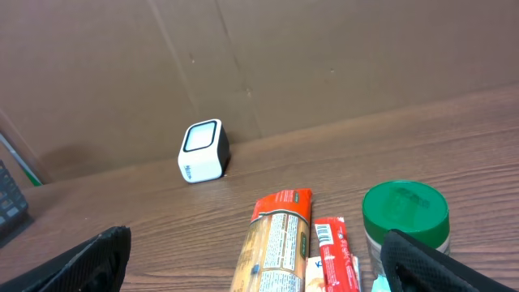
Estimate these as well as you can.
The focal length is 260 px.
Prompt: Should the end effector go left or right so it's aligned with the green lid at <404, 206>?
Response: right

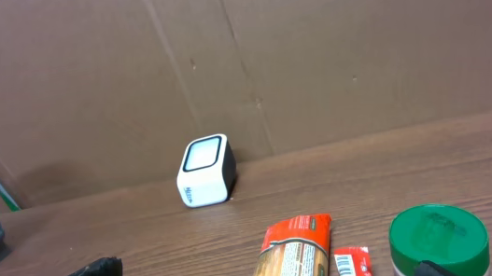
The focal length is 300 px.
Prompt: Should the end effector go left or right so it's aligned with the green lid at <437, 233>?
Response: right

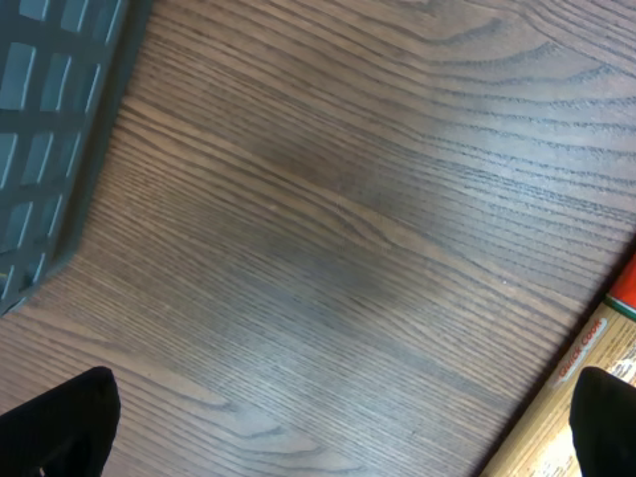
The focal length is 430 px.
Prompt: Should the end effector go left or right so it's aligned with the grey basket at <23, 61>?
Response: left

